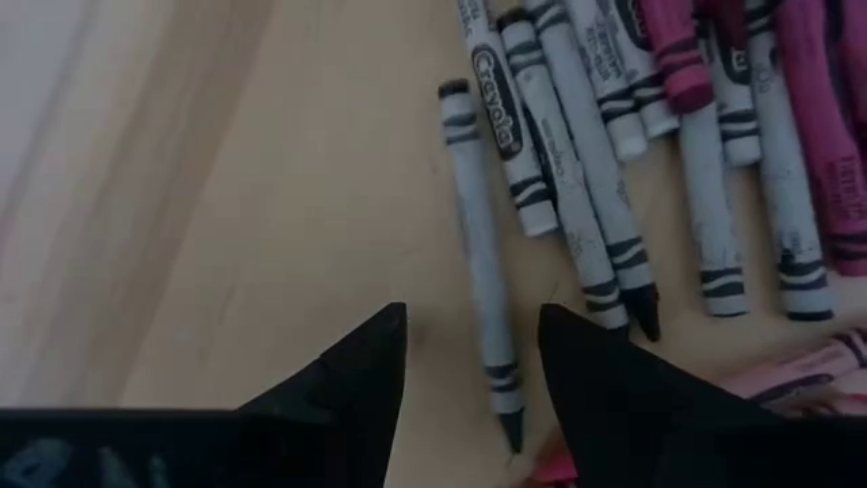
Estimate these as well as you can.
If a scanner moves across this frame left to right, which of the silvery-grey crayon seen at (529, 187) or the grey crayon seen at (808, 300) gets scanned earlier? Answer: the silvery-grey crayon
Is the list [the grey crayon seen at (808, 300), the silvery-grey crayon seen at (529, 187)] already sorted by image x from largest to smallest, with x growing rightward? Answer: yes
